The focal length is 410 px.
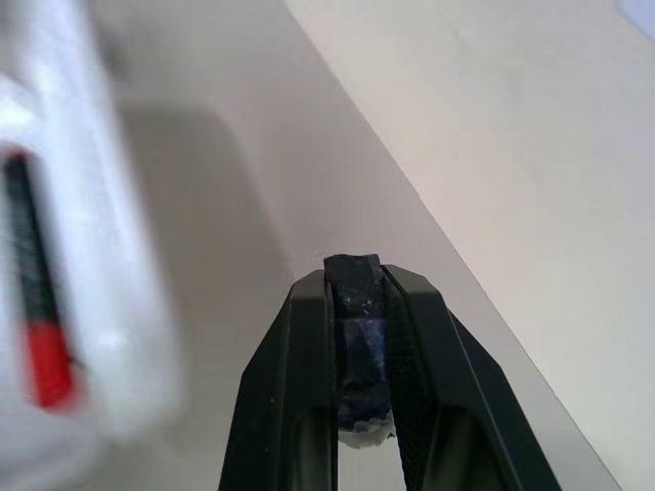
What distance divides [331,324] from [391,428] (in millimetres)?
28

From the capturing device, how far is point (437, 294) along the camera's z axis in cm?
7.6

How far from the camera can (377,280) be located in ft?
0.29

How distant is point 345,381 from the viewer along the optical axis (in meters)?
0.08

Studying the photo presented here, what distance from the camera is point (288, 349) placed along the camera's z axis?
2.56 inches

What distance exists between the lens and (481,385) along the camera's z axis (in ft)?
0.20

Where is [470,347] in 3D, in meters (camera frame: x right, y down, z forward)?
(0.024, 0.017, 0.067)

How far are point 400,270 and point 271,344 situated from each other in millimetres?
37

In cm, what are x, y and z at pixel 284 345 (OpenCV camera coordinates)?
(-0.6, 1.6, 6.6)

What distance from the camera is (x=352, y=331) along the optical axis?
0.263ft

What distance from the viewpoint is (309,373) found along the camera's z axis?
0.202 feet

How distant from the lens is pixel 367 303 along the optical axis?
3.28 inches

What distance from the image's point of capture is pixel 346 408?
79 millimetres

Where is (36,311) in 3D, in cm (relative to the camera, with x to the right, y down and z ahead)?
(-11.8, 2.7, 16.4)

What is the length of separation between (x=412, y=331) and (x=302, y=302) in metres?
0.02
